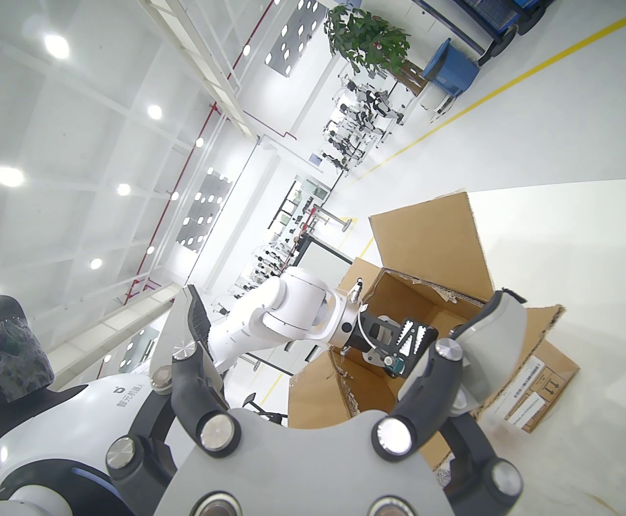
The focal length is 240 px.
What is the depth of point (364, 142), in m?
4.721
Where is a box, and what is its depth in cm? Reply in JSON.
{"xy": [440, 273], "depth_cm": 33.9}
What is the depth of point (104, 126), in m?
2.555
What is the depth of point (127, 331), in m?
3.831
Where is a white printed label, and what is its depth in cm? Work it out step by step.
Pixel: (535, 402)
Endpoints: (513, 424), (541, 396)
Size in the image = sqrt((541 - 513)^2 + (424 - 396)^2) = 40 px
True size: about 5.0 cm
Distance = focal length * true size / size in the image = 240 * 5.0 / 40 = 30.0 cm
